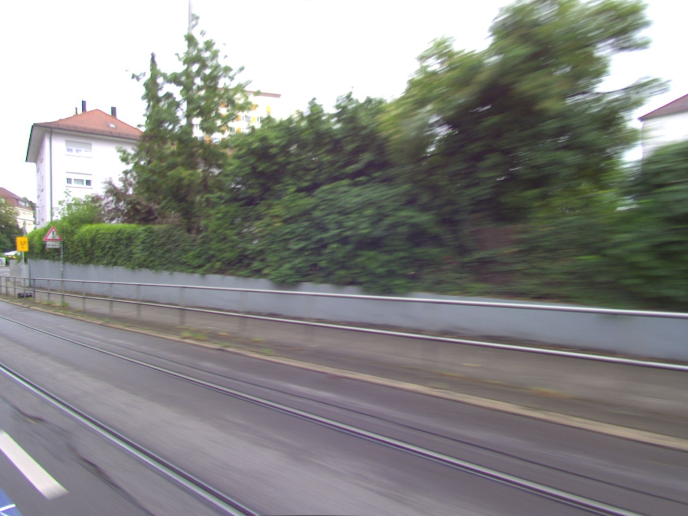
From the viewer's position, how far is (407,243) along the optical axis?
27.2 ft

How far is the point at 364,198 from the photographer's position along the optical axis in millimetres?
8859

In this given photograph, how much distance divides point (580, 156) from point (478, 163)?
147 cm

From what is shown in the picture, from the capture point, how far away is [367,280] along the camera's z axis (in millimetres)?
8810

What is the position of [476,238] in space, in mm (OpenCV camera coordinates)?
(2314, -342, 7745)

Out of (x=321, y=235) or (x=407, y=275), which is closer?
(x=407, y=275)

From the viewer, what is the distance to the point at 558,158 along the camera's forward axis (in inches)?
277

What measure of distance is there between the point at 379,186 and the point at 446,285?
98.4 inches

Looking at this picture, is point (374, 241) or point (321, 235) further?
point (321, 235)

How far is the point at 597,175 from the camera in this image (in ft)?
28.7

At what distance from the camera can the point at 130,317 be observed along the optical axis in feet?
35.4

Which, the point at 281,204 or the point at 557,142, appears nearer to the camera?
the point at 557,142

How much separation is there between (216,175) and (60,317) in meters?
5.96

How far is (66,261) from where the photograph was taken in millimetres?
20679

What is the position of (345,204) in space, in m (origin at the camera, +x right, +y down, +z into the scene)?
(0.02, -1.10, 9.03)

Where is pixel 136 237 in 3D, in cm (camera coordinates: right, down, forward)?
(-759, -74, 1517)

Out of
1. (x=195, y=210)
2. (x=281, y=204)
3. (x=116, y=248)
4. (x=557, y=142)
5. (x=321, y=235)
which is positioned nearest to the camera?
(x=557, y=142)

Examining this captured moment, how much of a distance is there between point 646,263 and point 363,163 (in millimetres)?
5342

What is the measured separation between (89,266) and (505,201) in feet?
58.6

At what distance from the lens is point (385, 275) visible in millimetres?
8517

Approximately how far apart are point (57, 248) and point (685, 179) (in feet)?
80.7

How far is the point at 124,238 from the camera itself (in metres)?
15.8

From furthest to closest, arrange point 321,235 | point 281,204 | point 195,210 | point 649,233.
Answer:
point 195,210, point 281,204, point 321,235, point 649,233
